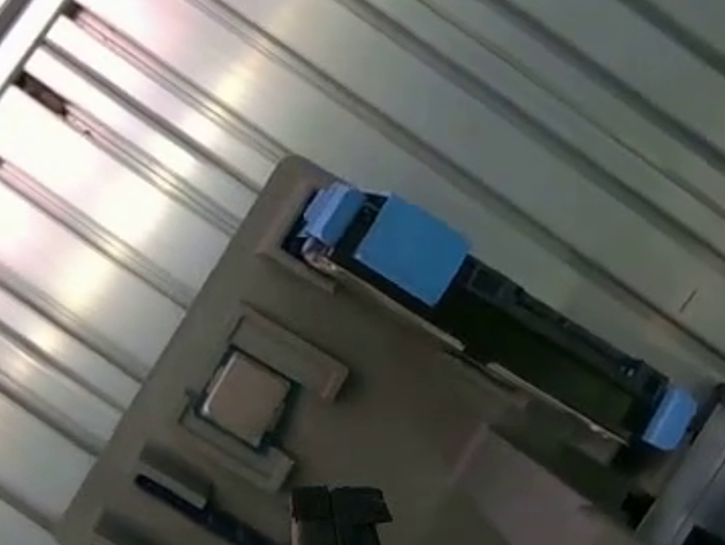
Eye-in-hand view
How far does the surface at (620,31) lie from the point of view of this shot? Answer: 39.4 centimetres
how far away is the surface at (553,458) from the camera in this shot Answer: 38.8 centimetres
Tell me the distance from the camera to the surface at (485,475). Answer: 35.4 centimetres
